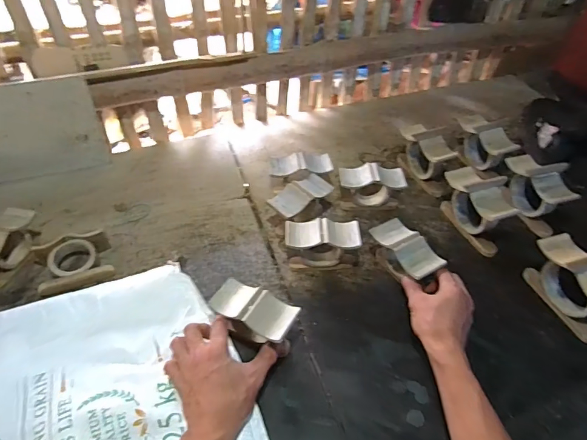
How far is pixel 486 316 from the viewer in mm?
591

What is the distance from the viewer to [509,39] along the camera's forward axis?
1.079 m

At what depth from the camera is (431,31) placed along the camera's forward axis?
0.936 meters

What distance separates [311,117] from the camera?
981 mm

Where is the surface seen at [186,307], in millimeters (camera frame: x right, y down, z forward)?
(-151, 124, 576)

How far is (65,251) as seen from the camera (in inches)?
25.64

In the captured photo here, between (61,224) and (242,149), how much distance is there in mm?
381

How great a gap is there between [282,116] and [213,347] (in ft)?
2.174

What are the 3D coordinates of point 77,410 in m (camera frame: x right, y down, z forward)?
(-0.251, 0.222, 0.475)

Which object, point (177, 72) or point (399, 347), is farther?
point (177, 72)

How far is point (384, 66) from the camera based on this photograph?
1.024 metres

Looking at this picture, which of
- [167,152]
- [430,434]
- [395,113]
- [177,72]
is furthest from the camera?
[395,113]

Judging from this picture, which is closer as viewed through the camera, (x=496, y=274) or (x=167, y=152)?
(x=496, y=274)

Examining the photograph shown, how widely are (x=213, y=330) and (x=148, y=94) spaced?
1.735 feet

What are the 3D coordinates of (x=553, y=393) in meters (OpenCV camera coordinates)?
(0.328, 0.218, 0.513)

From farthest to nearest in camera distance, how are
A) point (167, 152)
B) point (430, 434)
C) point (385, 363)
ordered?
point (167, 152)
point (385, 363)
point (430, 434)

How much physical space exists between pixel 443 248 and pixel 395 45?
0.500m

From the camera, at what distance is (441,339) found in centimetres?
48.2

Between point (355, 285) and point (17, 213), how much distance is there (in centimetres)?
53.8

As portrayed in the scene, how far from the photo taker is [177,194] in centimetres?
80.2

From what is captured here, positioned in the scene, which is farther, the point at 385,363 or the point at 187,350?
the point at 385,363

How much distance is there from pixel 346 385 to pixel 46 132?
696mm

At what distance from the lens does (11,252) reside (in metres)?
0.654
